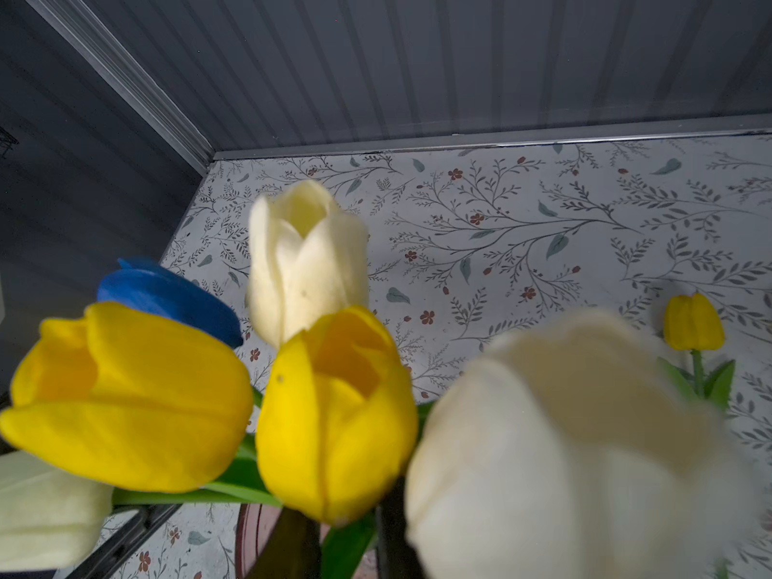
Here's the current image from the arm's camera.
(1) How far does the orange-tinged yellow flower seen at <693, 330> sit from the gripper fingertips?
Solution: approx. 30.9cm
(2) How far does the white tulip seen at <14, 515> sit from the gripper fingertips?
Solution: approx. 9.2cm
